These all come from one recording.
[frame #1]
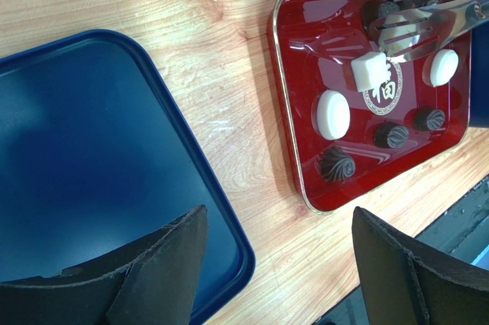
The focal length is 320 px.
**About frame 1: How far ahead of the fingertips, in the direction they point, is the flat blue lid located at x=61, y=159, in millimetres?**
29

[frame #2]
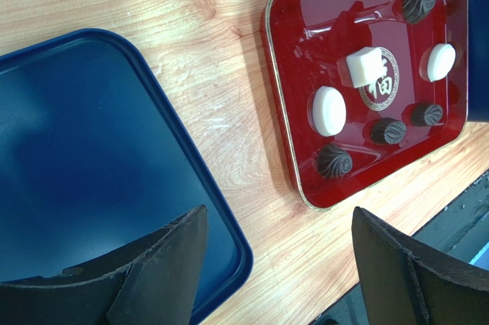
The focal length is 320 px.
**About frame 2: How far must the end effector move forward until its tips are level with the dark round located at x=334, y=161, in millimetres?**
92

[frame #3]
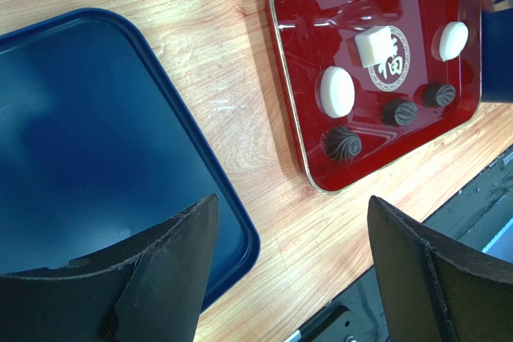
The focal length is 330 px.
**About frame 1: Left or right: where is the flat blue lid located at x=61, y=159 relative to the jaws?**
left

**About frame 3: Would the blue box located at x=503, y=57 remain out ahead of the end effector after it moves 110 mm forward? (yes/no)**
Yes

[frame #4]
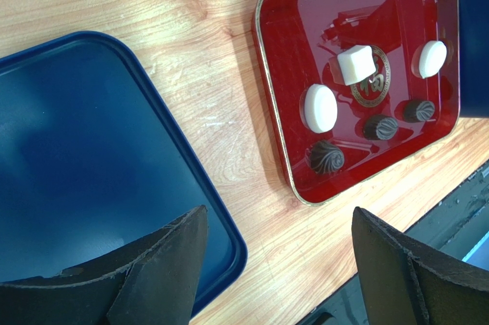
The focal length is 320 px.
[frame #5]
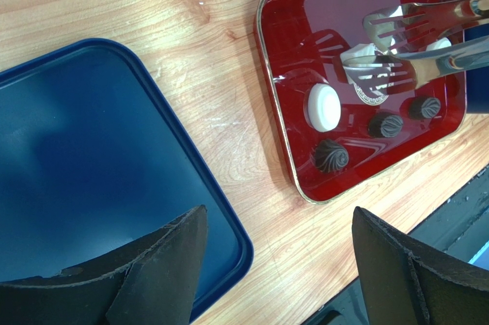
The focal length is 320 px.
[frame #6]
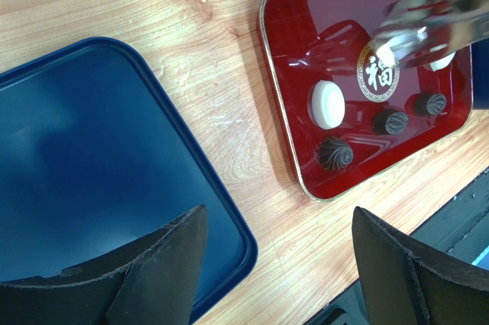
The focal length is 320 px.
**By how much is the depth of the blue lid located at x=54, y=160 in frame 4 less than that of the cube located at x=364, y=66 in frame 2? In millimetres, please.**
83

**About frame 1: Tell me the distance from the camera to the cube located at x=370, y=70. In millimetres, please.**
254

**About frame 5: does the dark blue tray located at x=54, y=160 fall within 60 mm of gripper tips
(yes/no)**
No

